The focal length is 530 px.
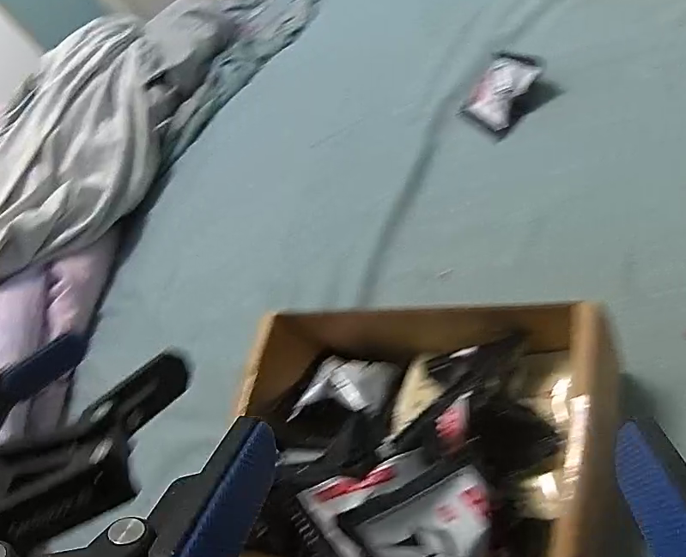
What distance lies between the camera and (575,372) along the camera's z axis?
17.3 centimetres

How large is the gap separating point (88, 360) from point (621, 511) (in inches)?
23.89

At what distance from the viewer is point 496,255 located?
11.82 inches

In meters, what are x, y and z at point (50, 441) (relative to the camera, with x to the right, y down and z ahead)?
(-0.105, 0.055, 0.160)

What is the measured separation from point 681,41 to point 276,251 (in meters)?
0.36

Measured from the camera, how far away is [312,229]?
431 millimetres

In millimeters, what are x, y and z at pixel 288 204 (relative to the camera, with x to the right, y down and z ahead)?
(-51, -66, 479)

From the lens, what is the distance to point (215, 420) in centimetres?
38.1

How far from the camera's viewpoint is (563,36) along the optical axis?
37.5 cm

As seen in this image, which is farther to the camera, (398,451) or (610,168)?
(610,168)

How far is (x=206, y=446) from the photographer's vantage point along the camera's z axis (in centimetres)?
37.2

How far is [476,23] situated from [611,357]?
15.70 inches

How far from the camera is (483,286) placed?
29.4 centimetres

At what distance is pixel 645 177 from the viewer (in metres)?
0.26

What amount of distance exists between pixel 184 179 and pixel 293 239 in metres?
0.35

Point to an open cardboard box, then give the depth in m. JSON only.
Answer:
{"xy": [572, 527], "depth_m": 0.147}

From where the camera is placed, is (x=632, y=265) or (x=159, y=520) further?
(x=632, y=265)
